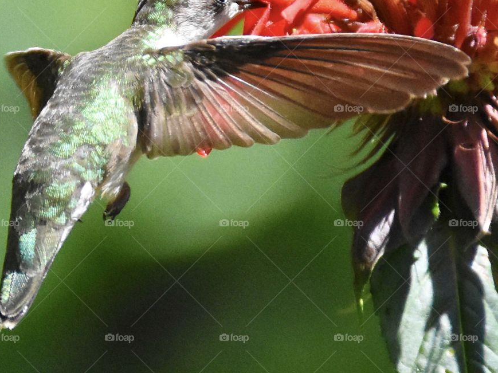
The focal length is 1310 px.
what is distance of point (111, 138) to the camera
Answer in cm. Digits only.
16.0
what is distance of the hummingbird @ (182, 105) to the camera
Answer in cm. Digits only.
15.4
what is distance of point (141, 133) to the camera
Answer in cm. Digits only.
15.9
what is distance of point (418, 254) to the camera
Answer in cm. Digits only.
15.1
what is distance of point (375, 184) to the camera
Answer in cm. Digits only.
15.8
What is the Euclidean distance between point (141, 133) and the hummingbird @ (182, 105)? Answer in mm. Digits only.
8
